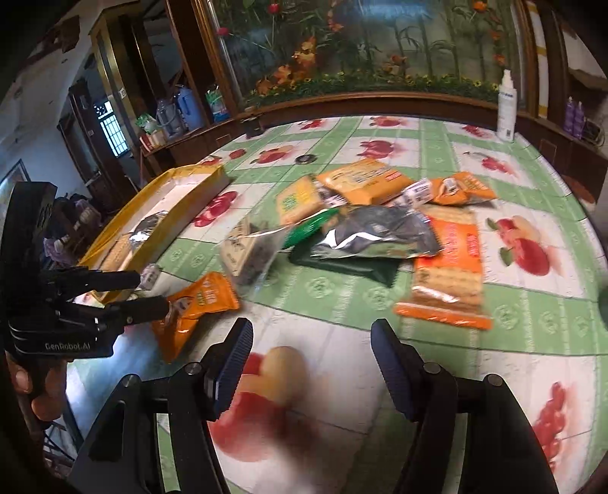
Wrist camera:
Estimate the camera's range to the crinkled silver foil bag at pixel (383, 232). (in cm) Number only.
16.5
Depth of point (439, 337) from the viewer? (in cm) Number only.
13.5
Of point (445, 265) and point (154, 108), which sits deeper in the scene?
point (154, 108)
